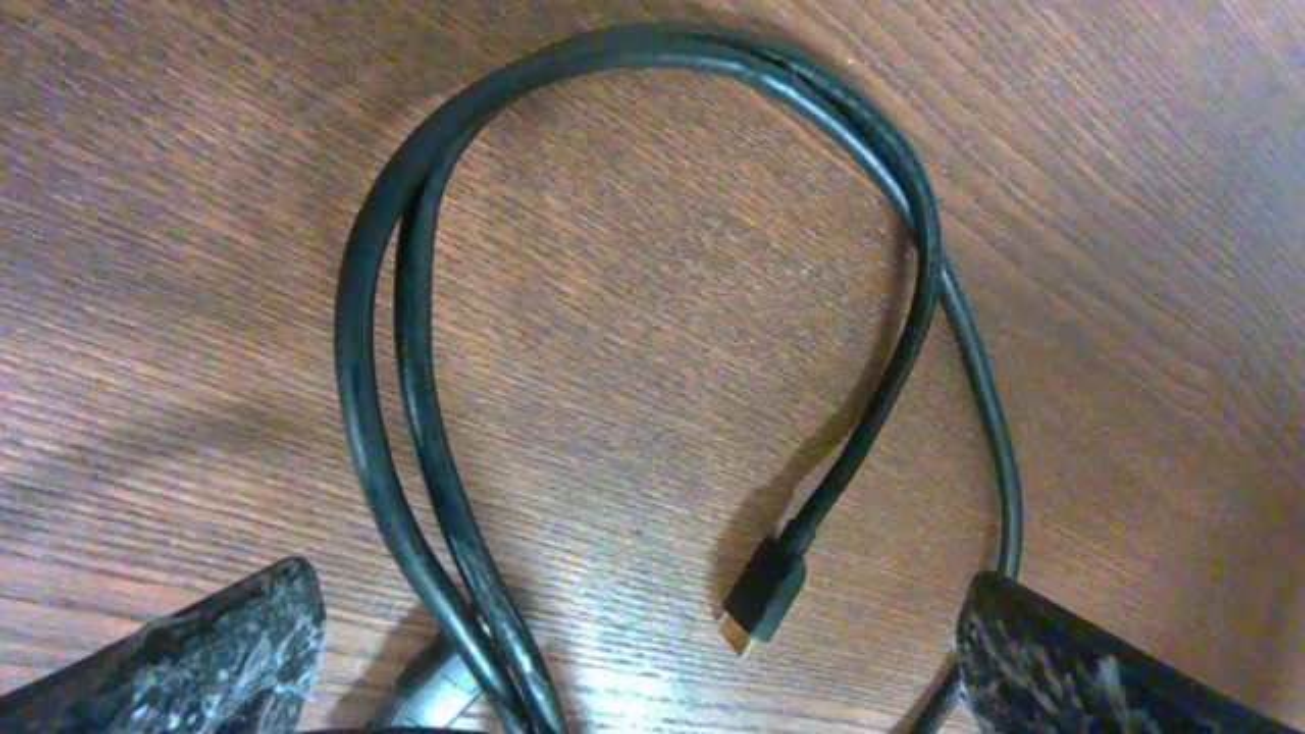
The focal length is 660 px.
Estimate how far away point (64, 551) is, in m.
0.12
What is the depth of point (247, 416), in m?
0.12
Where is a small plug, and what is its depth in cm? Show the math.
Pixel: (767, 588)
Edges: (737, 583), (783, 612)
Span in the image = √((783 - 737)² + (612 - 583)²) = 54 px
Actual span ≈ 1.3 cm
Distance = focal length · actual span / span in the image = 660 · 1.3 / 54 = 15.9 cm
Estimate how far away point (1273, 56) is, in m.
0.21
